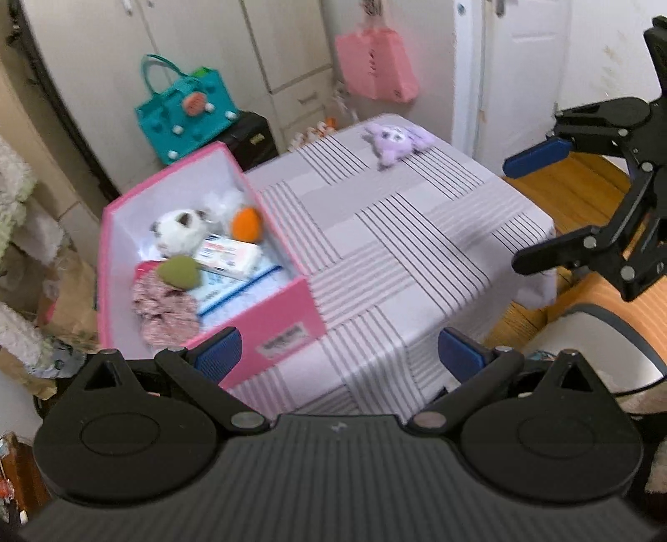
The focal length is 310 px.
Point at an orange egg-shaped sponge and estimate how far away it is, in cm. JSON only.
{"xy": [246, 228], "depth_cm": 37.1}
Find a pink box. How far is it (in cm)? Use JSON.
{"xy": [211, 168], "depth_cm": 41.8}
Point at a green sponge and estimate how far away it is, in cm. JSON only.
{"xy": [179, 272], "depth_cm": 33.1}
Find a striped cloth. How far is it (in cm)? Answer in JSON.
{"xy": [404, 251], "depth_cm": 37.4}
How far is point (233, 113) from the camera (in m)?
0.91
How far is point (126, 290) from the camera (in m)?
0.33
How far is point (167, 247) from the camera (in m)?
0.36
